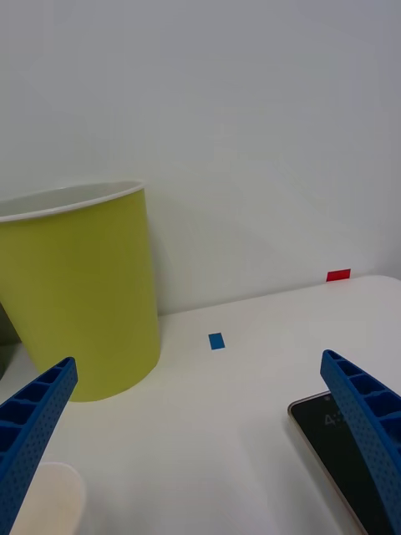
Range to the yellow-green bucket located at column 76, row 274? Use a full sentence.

The estimated depth of the yellow-green bucket located at column 76, row 274 from the camera is 315 mm.

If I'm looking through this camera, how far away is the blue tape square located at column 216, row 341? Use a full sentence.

The blue tape square located at column 216, row 341 appears at a camera distance of 461 mm.

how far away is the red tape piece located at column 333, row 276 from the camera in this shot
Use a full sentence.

The red tape piece located at column 333, row 276 has a depth from the camera of 579 mm.

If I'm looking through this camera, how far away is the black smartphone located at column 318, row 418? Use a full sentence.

Relative to the camera, the black smartphone located at column 318, row 418 sits at a depth of 273 mm.

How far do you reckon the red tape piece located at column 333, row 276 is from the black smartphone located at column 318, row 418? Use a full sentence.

The 3D distance between the red tape piece located at column 333, row 276 and the black smartphone located at column 318, row 418 comes to 354 mm.

